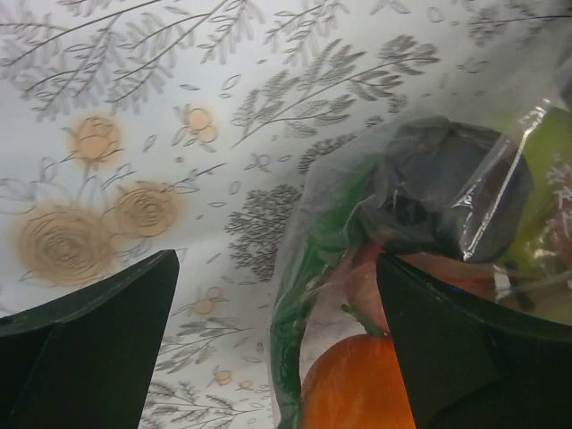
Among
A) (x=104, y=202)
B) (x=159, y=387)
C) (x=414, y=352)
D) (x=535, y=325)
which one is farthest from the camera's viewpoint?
(x=159, y=387)

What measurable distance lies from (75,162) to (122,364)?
9.6cm

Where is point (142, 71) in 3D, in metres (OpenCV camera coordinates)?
(-0.057, -0.061, 0.145)

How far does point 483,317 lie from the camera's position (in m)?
0.080

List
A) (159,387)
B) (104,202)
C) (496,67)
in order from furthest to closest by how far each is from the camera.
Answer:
(159,387), (496,67), (104,202)

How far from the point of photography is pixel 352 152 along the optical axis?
0.185m

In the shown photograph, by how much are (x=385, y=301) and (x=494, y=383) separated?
67 mm

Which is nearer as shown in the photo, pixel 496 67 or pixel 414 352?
pixel 414 352

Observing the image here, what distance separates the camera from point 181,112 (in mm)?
155

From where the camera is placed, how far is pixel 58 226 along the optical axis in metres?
0.163

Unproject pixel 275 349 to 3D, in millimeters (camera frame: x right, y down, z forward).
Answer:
(-1, 55, 146)

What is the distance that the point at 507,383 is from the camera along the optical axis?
6.5 cm

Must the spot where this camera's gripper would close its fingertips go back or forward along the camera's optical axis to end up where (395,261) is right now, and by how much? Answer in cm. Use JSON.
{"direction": "back", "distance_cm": 1.8}

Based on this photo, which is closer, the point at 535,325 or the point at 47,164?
the point at 535,325

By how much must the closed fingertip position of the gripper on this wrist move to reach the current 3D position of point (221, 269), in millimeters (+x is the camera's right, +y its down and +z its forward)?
(-31, 11, 47)

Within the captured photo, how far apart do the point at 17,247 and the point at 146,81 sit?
99mm

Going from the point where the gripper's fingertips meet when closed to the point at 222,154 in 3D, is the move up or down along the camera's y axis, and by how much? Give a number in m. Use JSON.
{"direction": "up", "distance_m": 0.048}

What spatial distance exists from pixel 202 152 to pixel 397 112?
0.335 feet

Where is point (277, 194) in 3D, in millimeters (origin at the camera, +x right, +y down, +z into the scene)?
(-1, -12, 185)

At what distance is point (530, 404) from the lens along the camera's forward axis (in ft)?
0.202

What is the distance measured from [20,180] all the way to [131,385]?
0.344 feet

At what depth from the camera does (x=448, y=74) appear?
181mm

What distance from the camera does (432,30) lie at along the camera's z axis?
0.168 meters

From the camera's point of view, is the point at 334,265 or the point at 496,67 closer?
the point at 334,265

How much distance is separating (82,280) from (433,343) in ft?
0.531

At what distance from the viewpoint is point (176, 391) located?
0.228 metres

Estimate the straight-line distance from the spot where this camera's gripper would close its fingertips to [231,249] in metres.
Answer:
0.050
